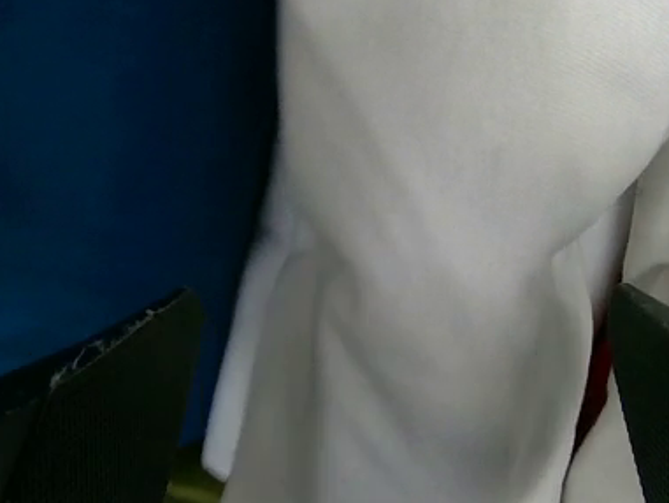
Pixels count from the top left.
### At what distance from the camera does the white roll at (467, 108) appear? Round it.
The camera is 12 centimeters from the white roll at (467, 108).

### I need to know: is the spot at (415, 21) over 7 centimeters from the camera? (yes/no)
yes

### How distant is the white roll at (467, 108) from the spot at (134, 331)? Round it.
About 7 centimeters apart.

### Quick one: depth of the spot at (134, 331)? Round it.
About 12 centimeters from the camera.

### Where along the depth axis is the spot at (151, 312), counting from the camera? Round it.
I'd estimate 13 centimeters.

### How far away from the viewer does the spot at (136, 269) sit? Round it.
It's 21 centimeters away.

